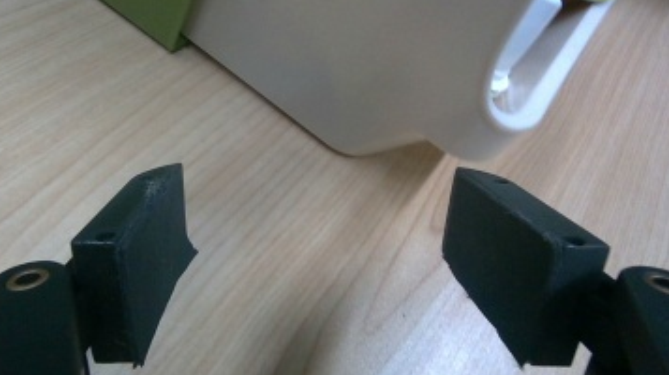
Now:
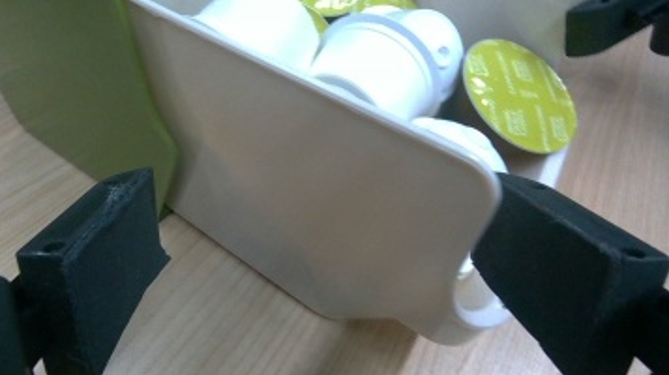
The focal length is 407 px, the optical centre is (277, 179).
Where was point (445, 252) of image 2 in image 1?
[496, 18]
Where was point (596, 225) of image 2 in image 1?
on the gripper
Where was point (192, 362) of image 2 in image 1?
[200, 176]
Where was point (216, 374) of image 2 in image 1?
[224, 188]
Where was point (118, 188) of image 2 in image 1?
on the gripper
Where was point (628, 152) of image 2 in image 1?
[661, 54]
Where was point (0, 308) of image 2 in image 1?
on the gripper
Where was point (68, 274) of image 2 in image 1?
on the gripper
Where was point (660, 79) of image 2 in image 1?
out of view
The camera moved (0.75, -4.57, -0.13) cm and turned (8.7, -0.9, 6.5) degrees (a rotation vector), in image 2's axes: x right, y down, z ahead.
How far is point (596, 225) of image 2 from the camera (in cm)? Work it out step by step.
In image 1: it moves with the camera, so can't triangulate
Estimated depth ≈ 6.2 cm
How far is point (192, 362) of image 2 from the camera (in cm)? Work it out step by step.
In image 1: (200, 176)
Lens distortion: small
Corrected for the turn = (200, 176) rotated by (-8.7, 0.9, -6.5) degrees = (209, 247)
Disparity in y = 247 − 362 = -115 px
Pixels from centre = 247 − 179 = 68 px
Depth = (focal length × move down − pixels from centre × move ahead) ÷ disparity = (407 × (-4.57) − 68 × (-0.13)) ÷ (-115) = (-1859.99 − (-8.84)) ÷ (-115) = -1851.15 ÷ (-115) = 16.1 cm
